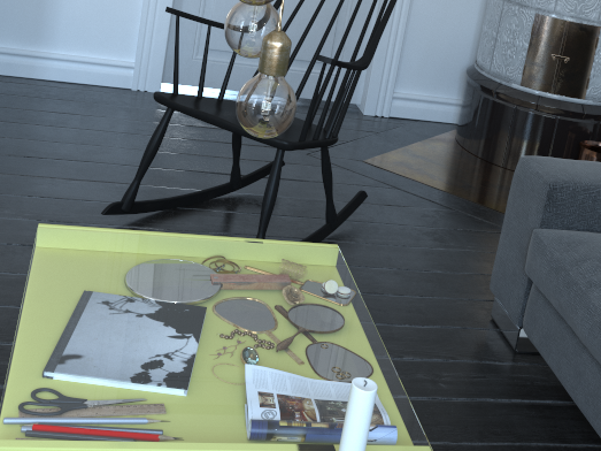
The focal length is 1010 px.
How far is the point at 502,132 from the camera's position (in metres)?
4.17

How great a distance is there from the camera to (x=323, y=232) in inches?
126

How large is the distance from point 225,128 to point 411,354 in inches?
31.6

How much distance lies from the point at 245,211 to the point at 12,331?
41.1 inches

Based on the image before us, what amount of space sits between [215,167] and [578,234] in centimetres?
155

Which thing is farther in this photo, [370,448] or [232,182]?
[370,448]

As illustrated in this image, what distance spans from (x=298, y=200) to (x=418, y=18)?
143 cm

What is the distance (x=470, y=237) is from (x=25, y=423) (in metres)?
7.17

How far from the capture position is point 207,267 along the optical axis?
413 inches

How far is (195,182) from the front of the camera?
352cm

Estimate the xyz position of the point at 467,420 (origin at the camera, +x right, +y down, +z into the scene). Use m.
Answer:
(0.38, 0.44, 2.39)

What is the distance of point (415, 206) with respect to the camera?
3.62 metres

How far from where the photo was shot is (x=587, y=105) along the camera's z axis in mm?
4060

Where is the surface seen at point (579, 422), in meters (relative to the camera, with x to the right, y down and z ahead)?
(0.66, 0.46, 2.45)

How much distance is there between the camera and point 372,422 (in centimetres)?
1127

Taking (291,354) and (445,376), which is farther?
(291,354)

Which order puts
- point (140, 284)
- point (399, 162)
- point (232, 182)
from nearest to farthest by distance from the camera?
1. point (232, 182)
2. point (399, 162)
3. point (140, 284)

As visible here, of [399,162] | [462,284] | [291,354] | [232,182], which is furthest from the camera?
[291,354]

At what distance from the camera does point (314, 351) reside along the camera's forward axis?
1110cm

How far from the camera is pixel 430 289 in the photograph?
3008mm

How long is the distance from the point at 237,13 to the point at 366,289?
1.75 m

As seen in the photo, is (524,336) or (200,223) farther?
(200,223)

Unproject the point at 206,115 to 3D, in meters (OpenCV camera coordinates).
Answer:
(-0.27, -0.31, 2.89)
